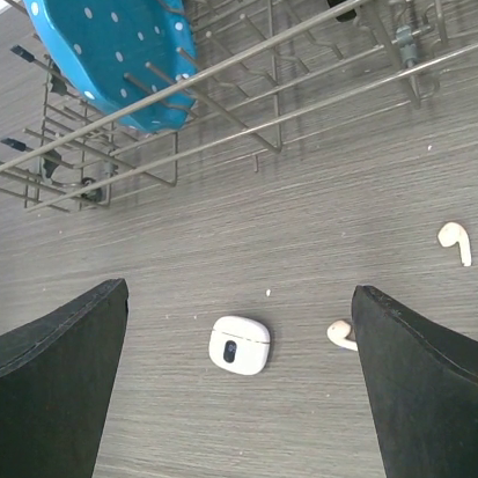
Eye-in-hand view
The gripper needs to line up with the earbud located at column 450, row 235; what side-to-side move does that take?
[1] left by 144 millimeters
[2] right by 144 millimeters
2
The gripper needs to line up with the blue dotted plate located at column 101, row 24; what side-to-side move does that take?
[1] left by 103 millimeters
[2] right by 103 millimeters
1
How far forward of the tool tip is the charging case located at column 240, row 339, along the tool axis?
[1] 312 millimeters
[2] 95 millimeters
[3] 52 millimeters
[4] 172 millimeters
2
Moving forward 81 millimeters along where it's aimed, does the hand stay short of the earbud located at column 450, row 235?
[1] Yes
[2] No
1
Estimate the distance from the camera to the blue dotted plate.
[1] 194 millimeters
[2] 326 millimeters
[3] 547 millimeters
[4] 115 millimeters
2
